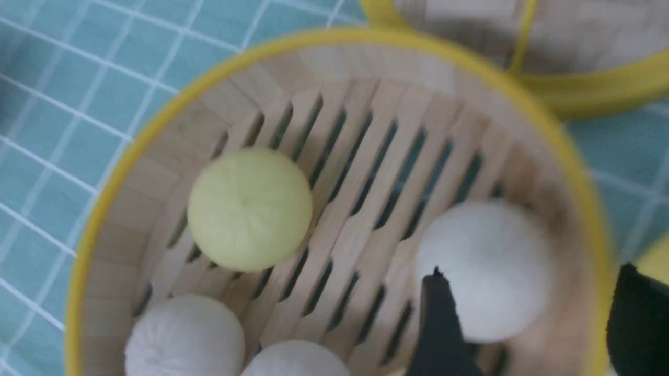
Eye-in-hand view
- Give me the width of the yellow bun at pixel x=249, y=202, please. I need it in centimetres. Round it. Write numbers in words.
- Five centimetres.
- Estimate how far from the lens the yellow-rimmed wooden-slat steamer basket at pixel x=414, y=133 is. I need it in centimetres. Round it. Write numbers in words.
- Twenty-two centimetres.
